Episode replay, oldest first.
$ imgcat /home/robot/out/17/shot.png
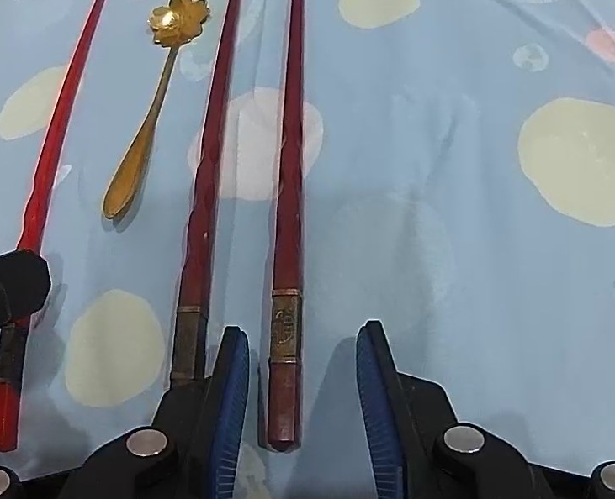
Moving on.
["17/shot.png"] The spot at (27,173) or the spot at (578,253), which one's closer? The closer one is the spot at (578,253).
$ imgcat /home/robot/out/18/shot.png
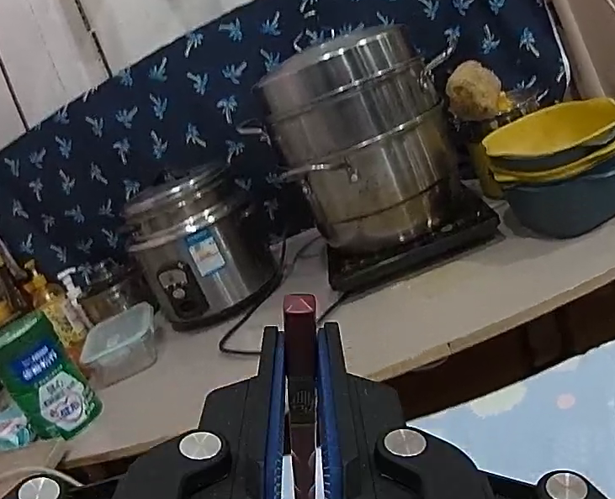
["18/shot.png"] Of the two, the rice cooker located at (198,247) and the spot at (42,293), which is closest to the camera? Going with the rice cooker located at (198,247).
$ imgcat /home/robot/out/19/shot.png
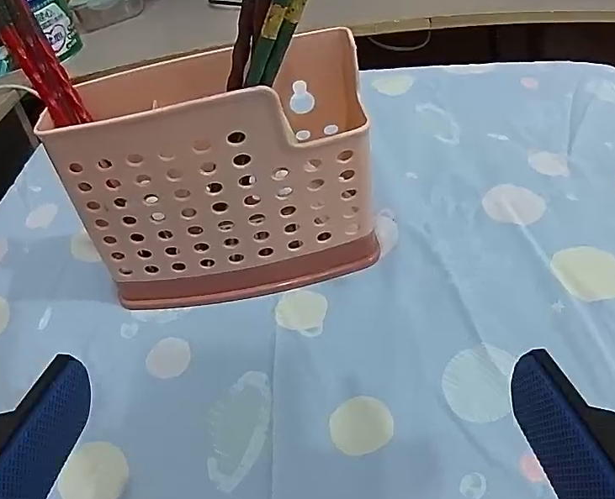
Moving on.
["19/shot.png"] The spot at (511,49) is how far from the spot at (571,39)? Estimated: 107mm.
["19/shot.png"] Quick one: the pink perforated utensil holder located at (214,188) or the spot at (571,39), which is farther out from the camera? That's the spot at (571,39).
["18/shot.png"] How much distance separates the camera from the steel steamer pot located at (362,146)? About 737mm from the camera.
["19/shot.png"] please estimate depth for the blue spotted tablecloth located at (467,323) That's 302mm.
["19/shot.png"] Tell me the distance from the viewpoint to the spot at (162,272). Its depth is about 333mm.
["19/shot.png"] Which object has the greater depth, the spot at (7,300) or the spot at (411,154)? The spot at (411,154).
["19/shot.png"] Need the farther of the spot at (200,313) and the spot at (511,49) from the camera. That would be the spot at (511,49).
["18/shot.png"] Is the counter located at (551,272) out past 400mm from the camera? yes
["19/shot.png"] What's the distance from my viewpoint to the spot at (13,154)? Roughly 732mm from the viewpoint.
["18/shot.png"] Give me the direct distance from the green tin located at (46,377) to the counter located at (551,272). That's roughly 735mm.
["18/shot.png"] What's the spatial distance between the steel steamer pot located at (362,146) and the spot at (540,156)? The distance is about 253mm.
